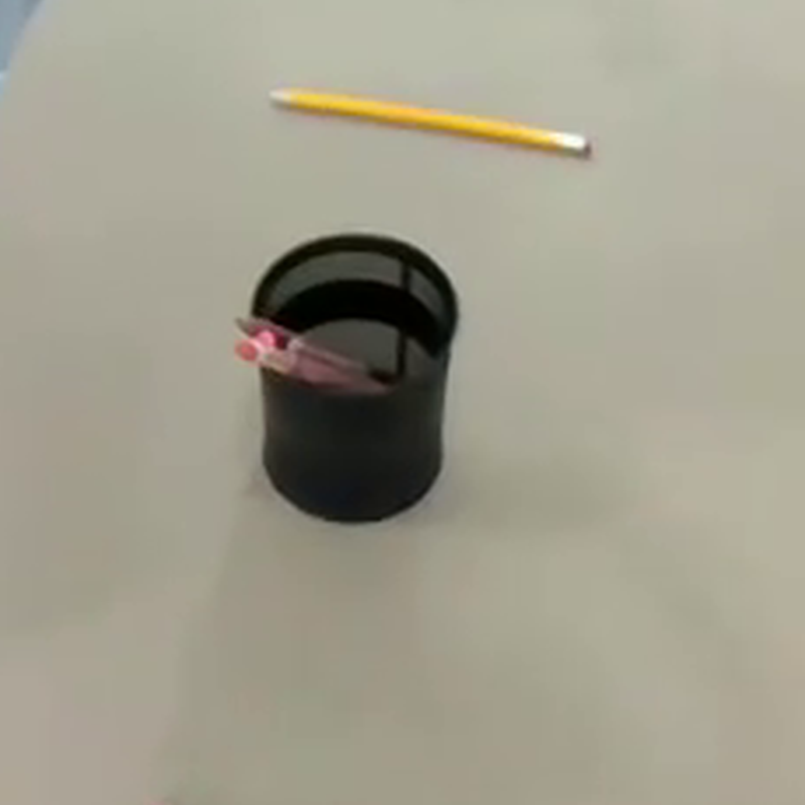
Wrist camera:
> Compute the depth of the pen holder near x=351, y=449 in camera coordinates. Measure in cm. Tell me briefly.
The camera is 51.3 centimetres from the pen holder near x=351, y=449.
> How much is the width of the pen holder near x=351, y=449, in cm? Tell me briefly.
Something like 7.1 centimetres.
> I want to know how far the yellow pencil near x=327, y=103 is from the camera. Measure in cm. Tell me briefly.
The camera is 68.7 centimetres from the yellow pencil near x=327, y=103.
